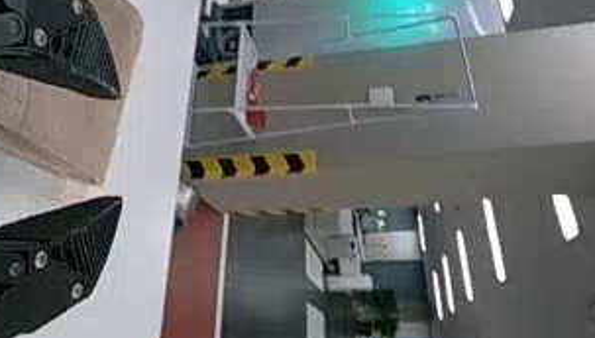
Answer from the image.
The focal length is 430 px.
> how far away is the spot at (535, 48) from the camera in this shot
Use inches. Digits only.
88.6
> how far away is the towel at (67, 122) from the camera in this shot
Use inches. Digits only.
13.2
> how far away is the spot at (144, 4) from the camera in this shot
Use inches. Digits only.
21.6
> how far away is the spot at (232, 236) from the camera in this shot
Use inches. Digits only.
135.6
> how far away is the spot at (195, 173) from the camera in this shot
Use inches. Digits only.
94.4
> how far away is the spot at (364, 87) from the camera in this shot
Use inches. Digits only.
93.2
